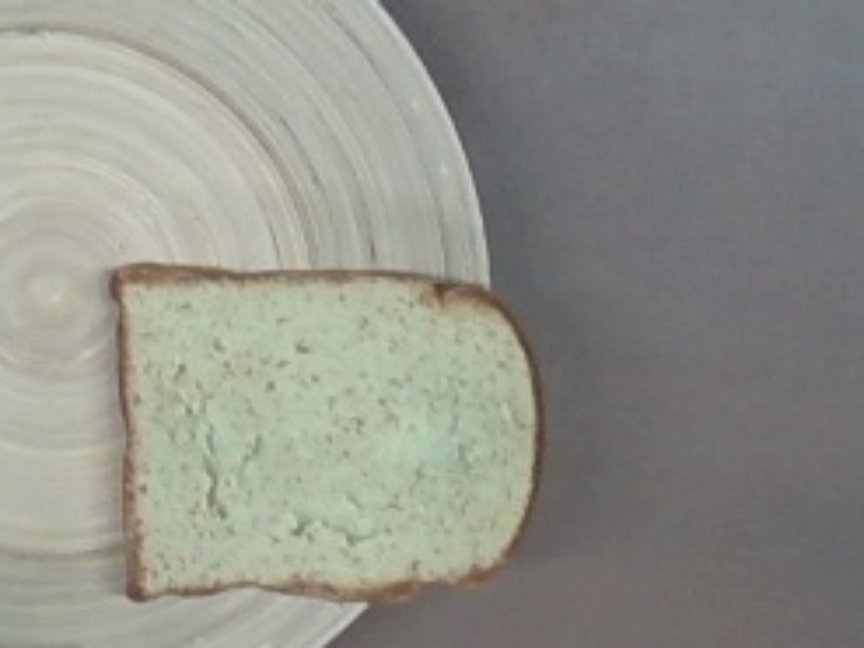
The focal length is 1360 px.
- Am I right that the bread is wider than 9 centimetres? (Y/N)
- Y
